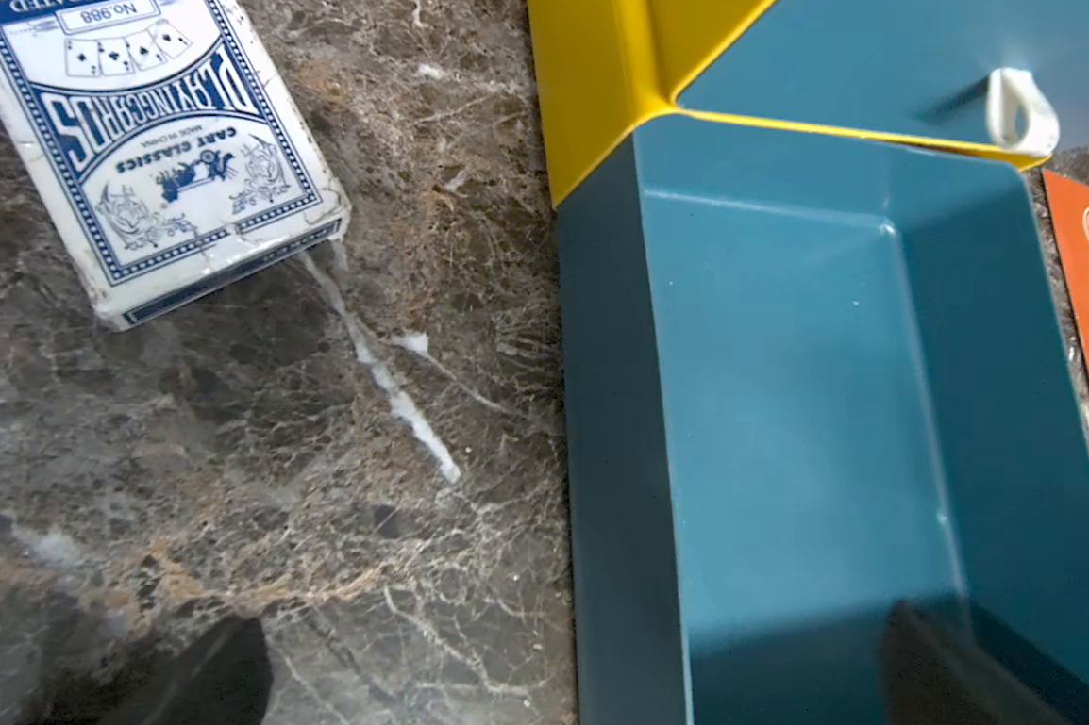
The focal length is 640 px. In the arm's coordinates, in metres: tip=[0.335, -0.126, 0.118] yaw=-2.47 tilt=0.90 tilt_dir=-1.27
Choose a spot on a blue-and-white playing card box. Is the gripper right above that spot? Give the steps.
Blue-and-white playing card box: pixel (138, 123)
Going straight down, the gripper lands at: (415, 587)
Offset right in the picture ≈ -0.087 m
Offset up in the picture ≈ 0.110 m
Picture right, in the arm's axes = (cos(yaw), sin(yaw)) = (cos(-2.47), sin(-2.47)) = (-0.783, -0.622)
Picture up, in the arm's axes = (-sin(yaw), cos(yaw)) = (0.622, -0.783)
Move = offset right * picture right + offset up * picture up = -0.087 * (-0.783, -0.622) + 0.110 * (0.622, -0.783) = (0.137, -0.032) m
New position = tip + move = (0.335, -0.126) + (0.137, -0.032) = (0.472, -0.158) m
Distance to move = sqrt(0.137^2 + (-0.032)^2) = 0.141 m
Lined up (within 0.02 m)? 0.141 >= 0.02, so no
